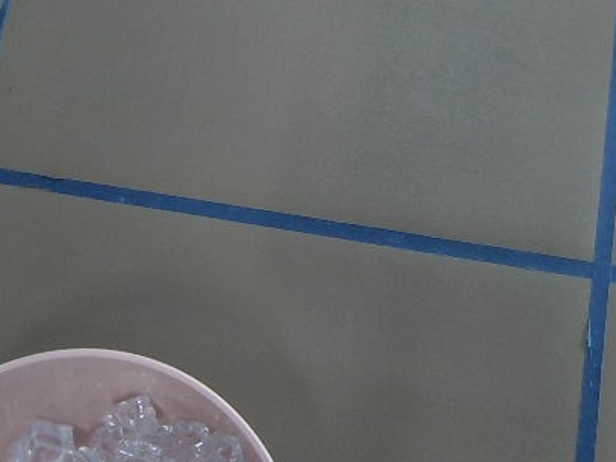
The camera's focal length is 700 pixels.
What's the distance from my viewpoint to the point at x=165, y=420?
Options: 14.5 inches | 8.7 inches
14.5 inches
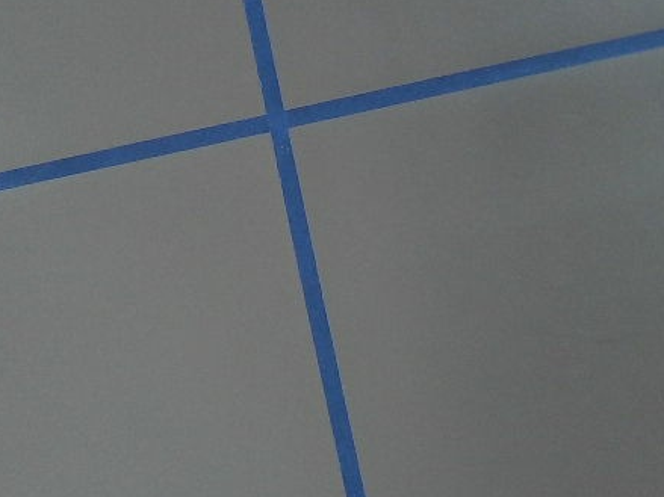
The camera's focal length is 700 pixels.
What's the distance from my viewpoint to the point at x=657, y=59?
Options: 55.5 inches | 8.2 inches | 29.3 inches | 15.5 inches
15.5 inches
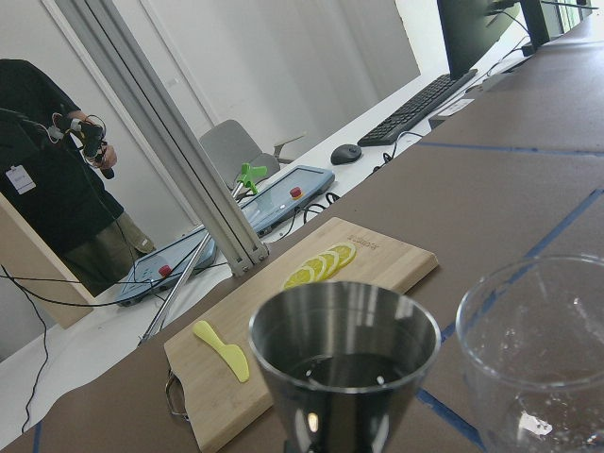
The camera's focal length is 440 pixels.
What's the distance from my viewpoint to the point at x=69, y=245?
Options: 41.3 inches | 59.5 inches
59.5 inches
